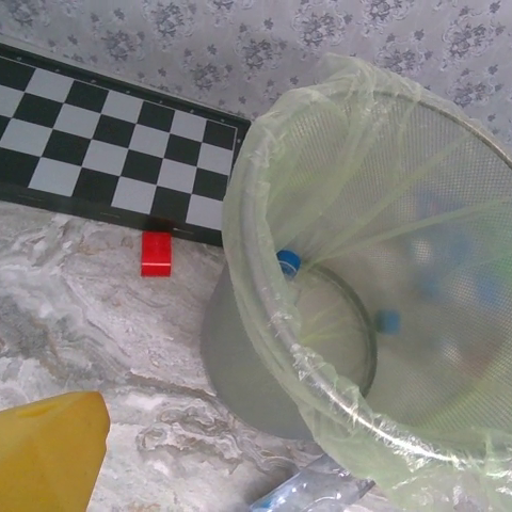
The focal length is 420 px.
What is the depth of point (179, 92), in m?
0.613
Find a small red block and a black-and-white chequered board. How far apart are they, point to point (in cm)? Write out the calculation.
Small red block: pixel (156, 256), depth: about 46.8 cm
Black-and-white chequered board: pixel (61, 138), depth: about 45.7 cm
Difference in the image plane: about 16.6 cm
Depth difference = 46.8 - 45.7 = 1.1 cm
Straight-line distance = sqrt(difference in the image plane^2 + depth difference^2) = sqrt(16.6^2 + 1.1^2) = 16.6 cm
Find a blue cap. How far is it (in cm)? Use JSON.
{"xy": [290, 261], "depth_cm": 50.3}
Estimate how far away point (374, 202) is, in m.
0.423
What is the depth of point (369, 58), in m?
0.547
